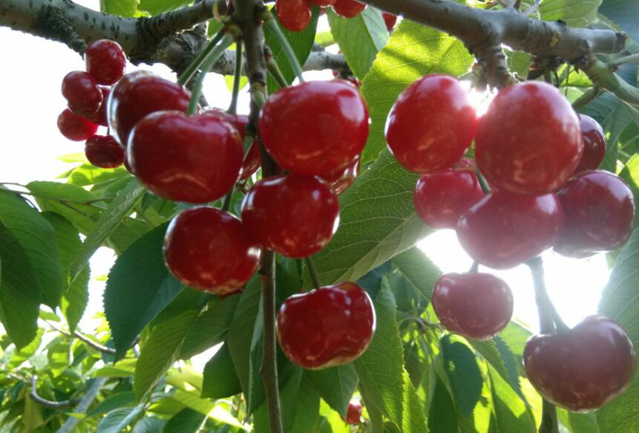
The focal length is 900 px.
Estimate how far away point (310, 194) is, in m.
0.198
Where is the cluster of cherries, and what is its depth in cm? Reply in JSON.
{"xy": [519, 217], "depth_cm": 20.5}
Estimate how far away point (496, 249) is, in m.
0.211
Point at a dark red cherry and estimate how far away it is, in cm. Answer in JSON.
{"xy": [185, 156], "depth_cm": 18.6}
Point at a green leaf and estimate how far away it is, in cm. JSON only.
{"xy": [404, 70], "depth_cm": 29.5}
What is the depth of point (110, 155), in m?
0.424
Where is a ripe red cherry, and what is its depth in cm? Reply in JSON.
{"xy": [528, 139], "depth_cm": 18.6}
